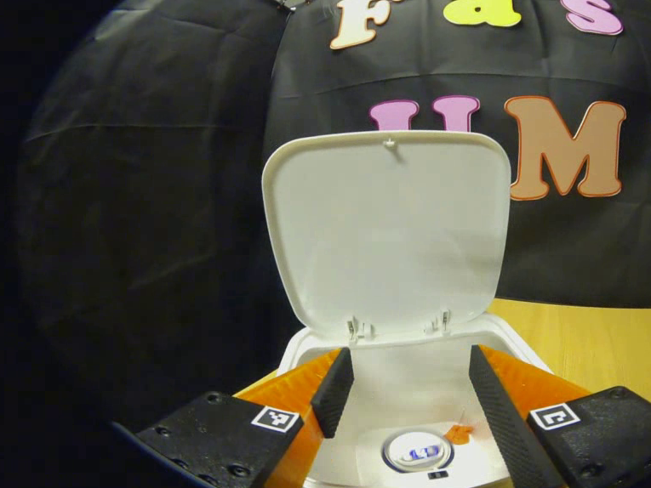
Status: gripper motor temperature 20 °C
<question>Estimate the extra distance from the camera to point (271, 275) compared with the smooth white bin at (515, 344). (Unit: centimeters) Round it. Tell me briefly.</question>
<answer>Roughly 81 centimetres farther from the camera.</answer>
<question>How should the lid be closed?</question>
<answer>Move the gripper clear, then push the raised lid gently forward and down on its hinges without forcing it.</answer>
<question>What distance separates point (352, 291) from the camera? (Unit: centimeters) Round it. Tell me briefly.</question>
<answer>22 centimetres.</answer>
<question>quick q: point (385, 75) under 150 centimetres from the cam? Write 1 for yes and 0 for no.</question>
<answer>1</answer>
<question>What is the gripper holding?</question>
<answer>The gripper doesn't appear to be holding anything; its jaws are open.</answer>
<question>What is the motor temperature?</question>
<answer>The gripper motor temperature is 20 °C.</answer>
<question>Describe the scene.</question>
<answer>An open white container with a raised lid sits on a light wooden surface, with a small round item and a bit of orange material inside. Two black and orange gripper jaws with square markers reach in from the bottom of the view. Behind it hangs a black sheet decorated with colorful letters.</answer>
